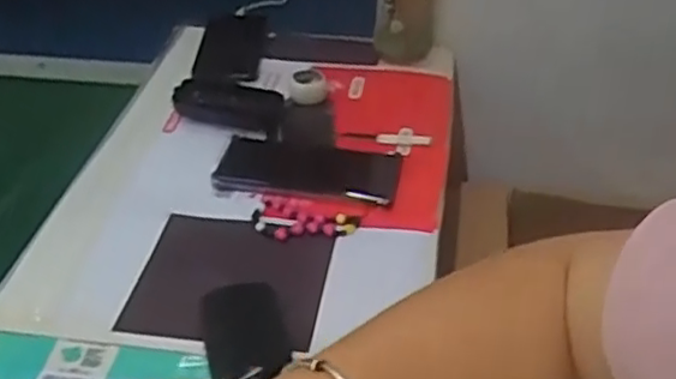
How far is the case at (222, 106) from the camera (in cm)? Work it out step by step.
Endpoints: (172, 95), (283, 115)
True span ≈ 11.5 cm
Apparent span = √((283 - 172)² + (115 - 95)²) = 113 px
Focal length ≈ 760 px
Depth = focal length × true span / apparent span = 760 × 11.5 / 113 = 77.3 cm
